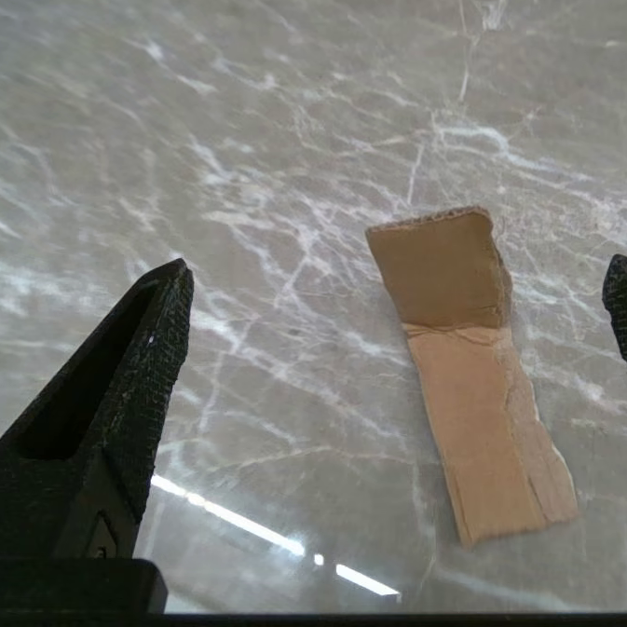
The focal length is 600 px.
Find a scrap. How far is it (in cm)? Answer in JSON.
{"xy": [472, 374], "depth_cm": 23.4}
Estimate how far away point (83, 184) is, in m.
0.302
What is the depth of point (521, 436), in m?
0.221
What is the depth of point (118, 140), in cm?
31.5
